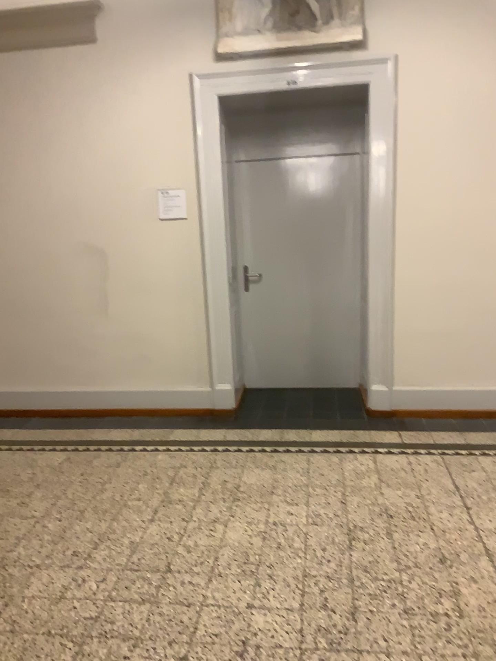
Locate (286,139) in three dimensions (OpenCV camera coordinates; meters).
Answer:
(0.32, -1.49, 4.45)

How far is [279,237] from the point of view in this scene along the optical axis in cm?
465

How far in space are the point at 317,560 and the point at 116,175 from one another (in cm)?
299

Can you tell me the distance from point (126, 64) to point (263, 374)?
2704 millimetres

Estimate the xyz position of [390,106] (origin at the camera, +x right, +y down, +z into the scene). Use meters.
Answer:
(0.96, -1.46, 3.70)

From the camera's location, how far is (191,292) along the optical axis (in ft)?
13.7

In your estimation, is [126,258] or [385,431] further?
[126,258]

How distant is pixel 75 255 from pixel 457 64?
9.91 ft

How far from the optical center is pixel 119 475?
3.35m

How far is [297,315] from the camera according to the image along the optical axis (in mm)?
4762

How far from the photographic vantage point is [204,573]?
239cm

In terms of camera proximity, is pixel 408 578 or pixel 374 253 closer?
pixel 408 578

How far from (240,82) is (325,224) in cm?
135

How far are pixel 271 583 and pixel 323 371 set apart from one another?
2.68 meters

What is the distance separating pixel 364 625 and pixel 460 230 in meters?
2.71

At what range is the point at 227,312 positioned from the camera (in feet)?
13.7

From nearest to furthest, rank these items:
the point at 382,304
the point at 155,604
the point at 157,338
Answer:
the point at 155,604 < the point at 382,304 < the point at 157,338

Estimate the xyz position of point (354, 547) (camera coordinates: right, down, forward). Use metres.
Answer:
(0.49, 1.03, 2.52)

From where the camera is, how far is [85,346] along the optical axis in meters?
4.38

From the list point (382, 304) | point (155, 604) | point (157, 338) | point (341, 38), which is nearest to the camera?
point (155, 604)

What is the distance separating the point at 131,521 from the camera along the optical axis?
281 cm

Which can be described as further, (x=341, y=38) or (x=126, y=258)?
(x=126, y=258)

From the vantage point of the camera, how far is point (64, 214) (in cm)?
419
